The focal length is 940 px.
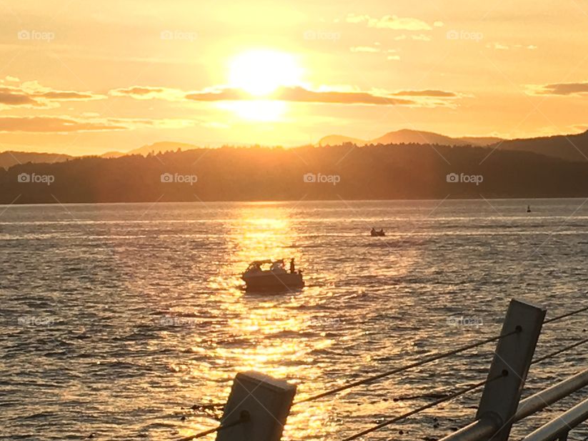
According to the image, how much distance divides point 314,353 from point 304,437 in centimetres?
1761

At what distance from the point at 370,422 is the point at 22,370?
71.5 feet

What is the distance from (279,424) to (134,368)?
47126 millimetres

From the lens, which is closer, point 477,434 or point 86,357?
point 477,434

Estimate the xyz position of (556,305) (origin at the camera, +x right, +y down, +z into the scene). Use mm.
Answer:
(20173, 6527, 71821)

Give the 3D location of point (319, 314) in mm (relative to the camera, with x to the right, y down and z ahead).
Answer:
(1831, 6908, 68780)

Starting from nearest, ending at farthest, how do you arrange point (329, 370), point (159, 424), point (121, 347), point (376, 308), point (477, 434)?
point (477, 434) → point (159, 424) → point (329, 370) → point (121, 347) → point (376, 308)

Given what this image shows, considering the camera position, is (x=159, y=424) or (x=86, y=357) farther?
(x=86, y=357)

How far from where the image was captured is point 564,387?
4.28 meters

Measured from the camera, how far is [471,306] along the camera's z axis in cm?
7210

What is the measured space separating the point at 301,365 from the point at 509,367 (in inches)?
1742

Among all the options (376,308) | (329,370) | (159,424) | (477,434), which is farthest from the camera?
(376,308)

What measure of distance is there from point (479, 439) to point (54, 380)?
44.4 metres

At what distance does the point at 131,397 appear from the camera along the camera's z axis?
40.8 metres

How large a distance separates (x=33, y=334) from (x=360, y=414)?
32.4 meters

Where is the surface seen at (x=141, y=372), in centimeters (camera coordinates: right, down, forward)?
(-758, 755, 4670)

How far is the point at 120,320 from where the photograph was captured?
6931 cm

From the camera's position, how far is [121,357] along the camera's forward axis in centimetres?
5220

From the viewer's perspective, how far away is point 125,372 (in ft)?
155

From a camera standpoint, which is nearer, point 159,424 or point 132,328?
point 159,424

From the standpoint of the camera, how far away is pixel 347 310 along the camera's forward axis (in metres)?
70.9

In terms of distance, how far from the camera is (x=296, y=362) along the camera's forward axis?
1923 inches

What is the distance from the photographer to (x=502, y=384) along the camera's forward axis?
3.75 m
